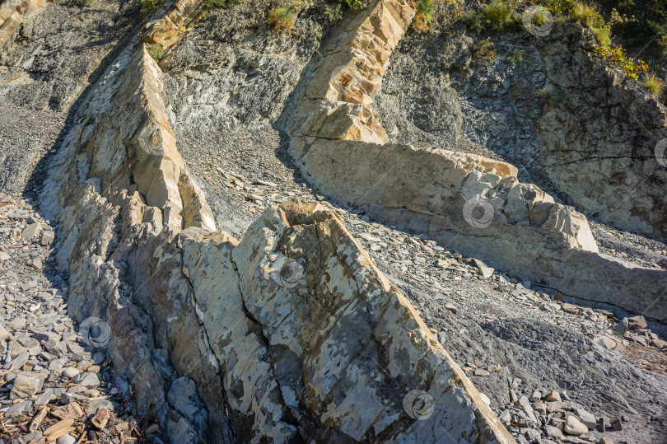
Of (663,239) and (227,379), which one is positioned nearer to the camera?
(227,379)

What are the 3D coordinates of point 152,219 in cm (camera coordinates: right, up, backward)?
(-280, 4, -609)

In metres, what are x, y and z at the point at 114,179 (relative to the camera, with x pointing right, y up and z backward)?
(-4.25, 0.83, -7.62)

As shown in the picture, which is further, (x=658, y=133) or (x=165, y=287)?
(x=658, y=133)

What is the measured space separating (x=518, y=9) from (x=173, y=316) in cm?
1557

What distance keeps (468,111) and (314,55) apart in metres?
5.60

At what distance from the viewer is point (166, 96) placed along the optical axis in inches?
450

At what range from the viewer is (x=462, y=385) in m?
2.90

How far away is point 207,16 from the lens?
13.1 metres

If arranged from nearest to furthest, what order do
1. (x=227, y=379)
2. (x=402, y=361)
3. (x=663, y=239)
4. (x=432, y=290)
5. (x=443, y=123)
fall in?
(x=402, y=361) < (x=227, y=379) < (x=432, y=290) < (x=663, y=239) < (x=443, y=123)

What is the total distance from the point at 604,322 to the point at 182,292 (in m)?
6.29

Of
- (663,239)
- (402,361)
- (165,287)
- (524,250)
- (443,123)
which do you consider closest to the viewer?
(402,361)

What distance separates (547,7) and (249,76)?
10611 mm

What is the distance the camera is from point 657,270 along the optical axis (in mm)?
6504

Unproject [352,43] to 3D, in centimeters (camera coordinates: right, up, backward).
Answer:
(62, 574, -1263)

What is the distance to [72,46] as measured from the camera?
12516mm

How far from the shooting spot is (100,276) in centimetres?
533

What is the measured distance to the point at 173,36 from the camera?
41.3 ft

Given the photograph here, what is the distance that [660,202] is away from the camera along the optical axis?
10742 mm

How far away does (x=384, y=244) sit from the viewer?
7926mm

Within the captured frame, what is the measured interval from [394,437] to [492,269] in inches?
209

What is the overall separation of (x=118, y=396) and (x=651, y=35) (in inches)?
715

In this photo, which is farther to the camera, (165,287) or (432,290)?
(432,290)
